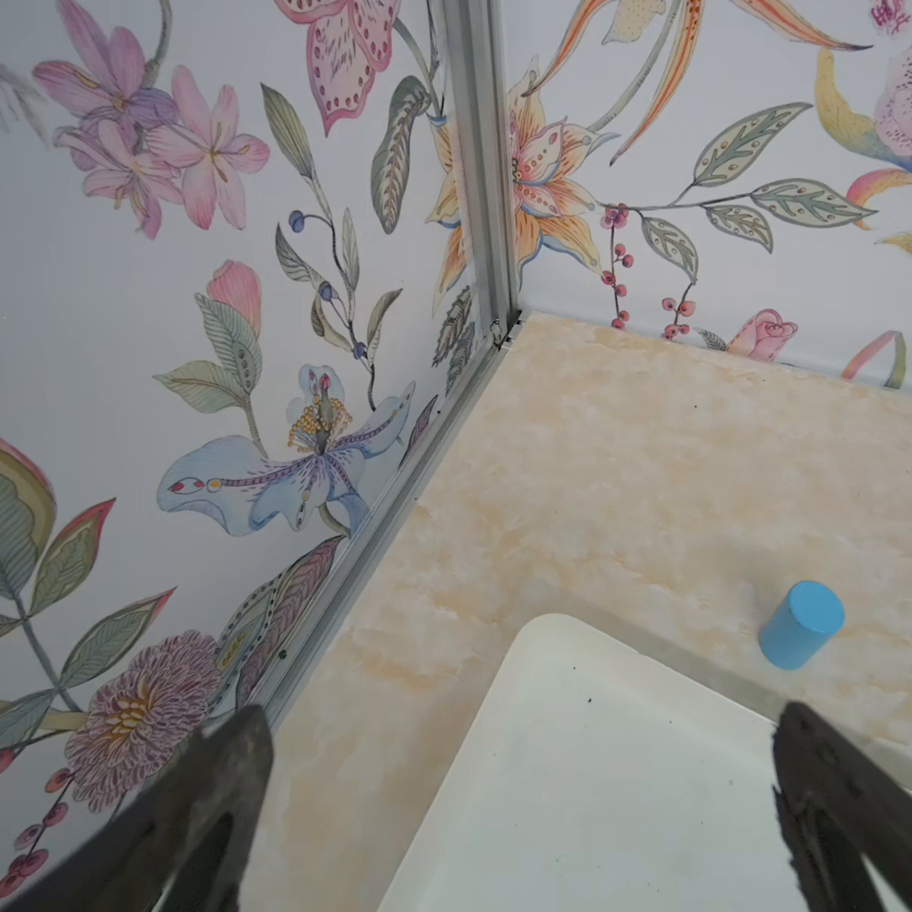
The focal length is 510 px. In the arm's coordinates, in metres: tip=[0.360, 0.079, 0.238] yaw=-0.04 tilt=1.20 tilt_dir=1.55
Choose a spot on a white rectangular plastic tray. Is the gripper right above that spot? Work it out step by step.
White rectangular plastic tray: pixel (601, 802)
Going straight down, the gripper lands at: (542, 860)
Gap right in the picture: about 0.033 m
Gap up in the picture: about 0.023 m
Picture right, in the arm's axes = (cos(yaw), sin(yaw)) = (cos(-0.04), sin(-0.04)) = (0.999, -0.040)
Picture up, in the arm's axes = (-sin(yaw), cos(yaw)) = (0.040, 0.999)
Move = gap right * picture right + gap up * picture up = 0.033 * (0.999, -0.040) + 0.023 * (0.040, 0.999) = (0.034, 0.022) m
Goal = tip + move = (0.360, 0.079) + (0.034, 0.022) = (0.394, 0.101) m
Distance to move = sqrt(0.034^2 + 0.022^2) = 0.040 m
Lined up (within 0.02 m)? 0.040 >= 0.02, so no
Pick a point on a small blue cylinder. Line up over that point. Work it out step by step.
Small blue cylinder: pixel (809, 615)
Going straight down, the gripper lands at: (542, 860)
Gap right in the picture: about 0.151 m
Gap up in the picture: about 0.097 m
Picture right, in the arm's axes = (cos(yaw), sin(yaw)) = (cos(-0.04), sin(-0.04)) = (0.999, -0.040)
Picture up, in the arm's axes = (-sin(yaw), cos(yaw)) = (0.040, 0.999)
Move = gap right * picture right + gap up * picture up = 0.151 * (0.999, -0.040) + 0.097 * (0.040, 0.999) = (0.155, 0.091) m
Goal = tip + move = (0.360, 0.079) + (0.155, 0.091) = (0.515, 0.170) m
Distance to move = sqrt(0.155^2 + 0.091^2) = 0.180 m
Lined up to begin with (within 0.02 m)? 0.180 >= 0.02, so no
